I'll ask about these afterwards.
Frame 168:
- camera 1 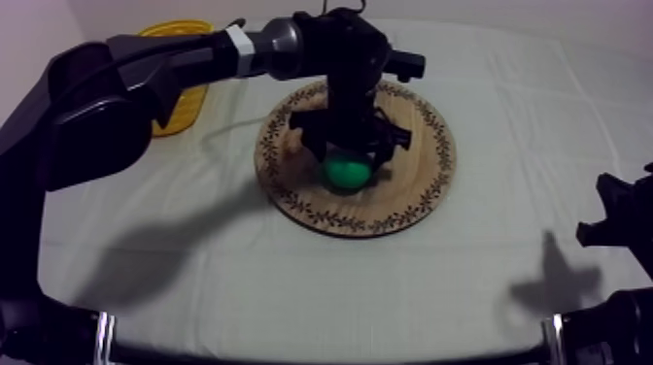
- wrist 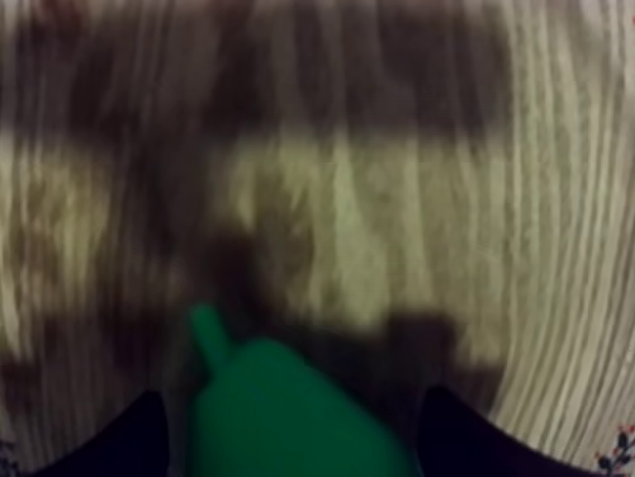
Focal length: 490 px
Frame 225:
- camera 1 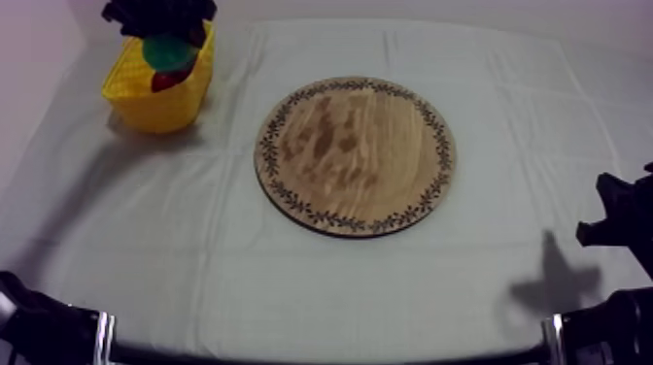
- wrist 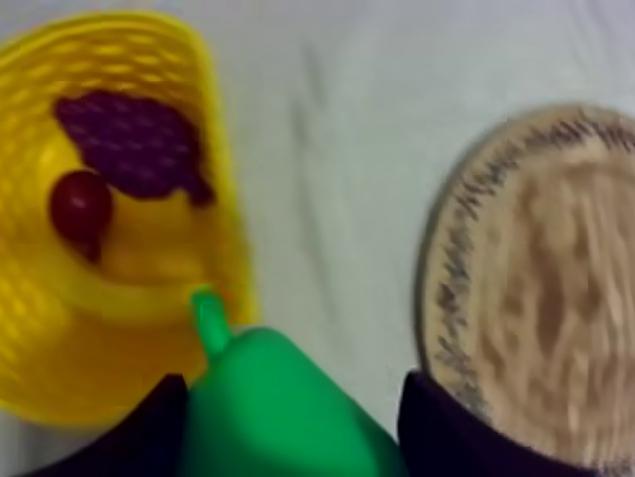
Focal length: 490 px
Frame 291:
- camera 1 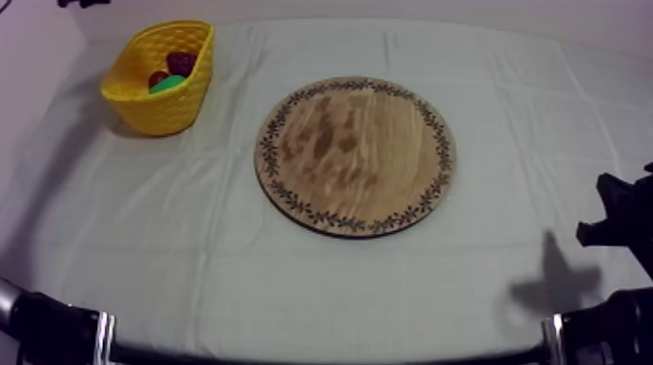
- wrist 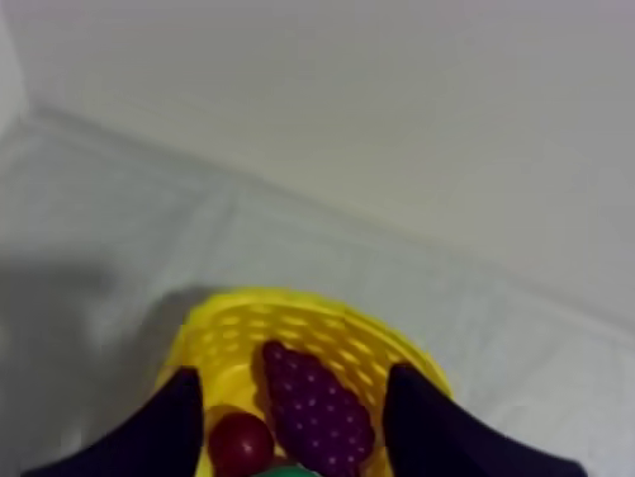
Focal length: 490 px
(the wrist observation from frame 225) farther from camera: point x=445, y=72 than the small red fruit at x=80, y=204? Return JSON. {"result": true}
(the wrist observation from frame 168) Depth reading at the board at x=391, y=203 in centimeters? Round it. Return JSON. {"result_cm": 14}
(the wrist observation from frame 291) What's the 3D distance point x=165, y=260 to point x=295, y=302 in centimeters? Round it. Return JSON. {"result_cm": 14}
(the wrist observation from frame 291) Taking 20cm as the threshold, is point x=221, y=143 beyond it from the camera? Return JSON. {"result": true}
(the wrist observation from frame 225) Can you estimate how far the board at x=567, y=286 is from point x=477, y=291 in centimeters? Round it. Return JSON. {"result_cm": 8}
